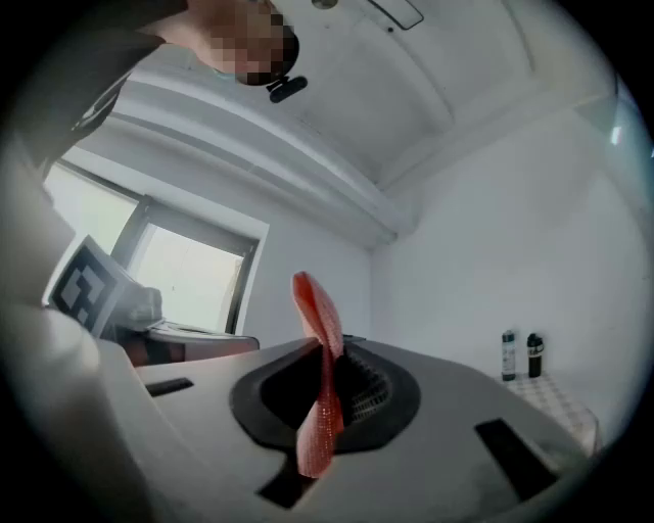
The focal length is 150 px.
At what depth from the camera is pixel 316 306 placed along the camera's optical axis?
0.336ft

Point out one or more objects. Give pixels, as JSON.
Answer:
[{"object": "cloth", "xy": [327, 392]}]

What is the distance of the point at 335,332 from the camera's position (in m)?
0.093

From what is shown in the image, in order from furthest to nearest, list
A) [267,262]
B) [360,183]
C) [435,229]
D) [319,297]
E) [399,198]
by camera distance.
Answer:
[399,198], [435,229], [267,262], [360,183], [319,297]

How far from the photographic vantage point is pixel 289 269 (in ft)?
3.433

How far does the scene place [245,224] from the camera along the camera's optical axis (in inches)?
40.88

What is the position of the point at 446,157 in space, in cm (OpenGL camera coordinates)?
(113.3, 95.1, -113.3)

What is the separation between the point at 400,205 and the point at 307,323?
1655mm

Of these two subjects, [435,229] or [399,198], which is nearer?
[435,229]

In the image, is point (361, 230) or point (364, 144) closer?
point (361, 230)

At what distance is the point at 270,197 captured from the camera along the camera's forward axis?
1089 millimetres

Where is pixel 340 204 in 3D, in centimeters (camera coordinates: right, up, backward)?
(8.0, 34.8, -102.0)

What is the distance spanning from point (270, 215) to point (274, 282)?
484 mm

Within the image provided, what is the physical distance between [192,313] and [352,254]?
1.393 metres

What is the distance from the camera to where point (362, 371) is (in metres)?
0.070

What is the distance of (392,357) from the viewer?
6.9 cm

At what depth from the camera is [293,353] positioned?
74 mm

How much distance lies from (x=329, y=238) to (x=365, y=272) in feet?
1.650
